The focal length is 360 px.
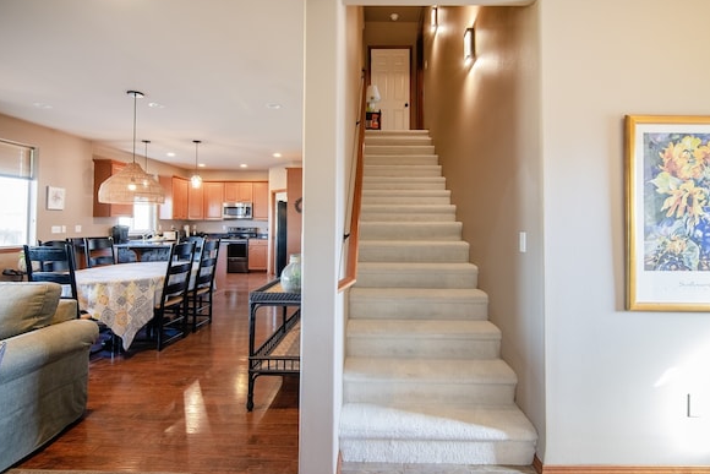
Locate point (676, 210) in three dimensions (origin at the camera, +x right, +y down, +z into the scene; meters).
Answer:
(1.64, -0.14, 1.78)

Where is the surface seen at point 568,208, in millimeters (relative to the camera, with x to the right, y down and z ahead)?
(1106, -145, 1818)

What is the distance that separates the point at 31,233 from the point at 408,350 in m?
5.70

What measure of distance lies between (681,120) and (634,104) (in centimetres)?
23

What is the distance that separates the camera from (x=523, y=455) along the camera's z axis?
6.17ft

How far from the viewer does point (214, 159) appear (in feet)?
26.4

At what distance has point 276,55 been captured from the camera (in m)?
3.28

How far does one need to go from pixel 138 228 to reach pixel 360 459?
7505mm

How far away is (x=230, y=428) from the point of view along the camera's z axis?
2239 millimetres

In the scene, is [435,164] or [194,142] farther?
[194,142]

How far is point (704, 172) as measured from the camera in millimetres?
1764

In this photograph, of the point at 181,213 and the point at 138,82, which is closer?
the point at 138,82

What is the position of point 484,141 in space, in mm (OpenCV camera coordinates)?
(976, -718, 2681)

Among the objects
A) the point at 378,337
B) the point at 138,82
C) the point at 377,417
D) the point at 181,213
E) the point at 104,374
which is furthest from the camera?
the point at 181,213

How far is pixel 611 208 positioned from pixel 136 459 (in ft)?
9.33

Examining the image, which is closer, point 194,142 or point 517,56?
point 517,56

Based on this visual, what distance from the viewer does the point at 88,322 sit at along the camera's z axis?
2.46 meters

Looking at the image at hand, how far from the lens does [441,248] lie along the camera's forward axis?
10.4ft

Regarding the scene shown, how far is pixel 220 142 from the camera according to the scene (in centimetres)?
650

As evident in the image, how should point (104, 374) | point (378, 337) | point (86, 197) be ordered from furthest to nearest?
point (86, 197)
point (104, 374)
point (378, 337)

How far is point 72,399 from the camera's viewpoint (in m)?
2.28

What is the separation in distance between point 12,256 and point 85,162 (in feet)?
6.36

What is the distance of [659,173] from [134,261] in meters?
5.73
